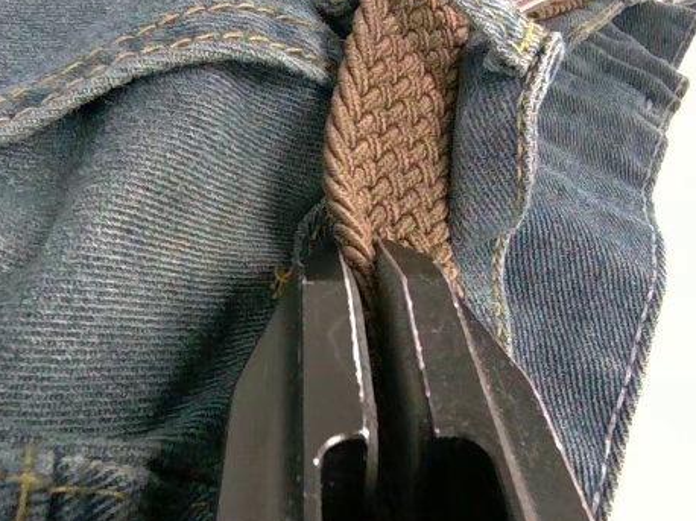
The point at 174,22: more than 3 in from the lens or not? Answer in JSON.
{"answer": true}
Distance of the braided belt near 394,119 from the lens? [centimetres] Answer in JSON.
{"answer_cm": 9.7}
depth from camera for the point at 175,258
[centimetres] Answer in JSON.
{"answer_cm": 8.4}
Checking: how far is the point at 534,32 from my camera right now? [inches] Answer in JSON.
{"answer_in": 4.2}
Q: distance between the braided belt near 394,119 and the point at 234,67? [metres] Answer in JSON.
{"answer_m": 0.028}
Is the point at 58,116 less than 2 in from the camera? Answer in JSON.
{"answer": false}
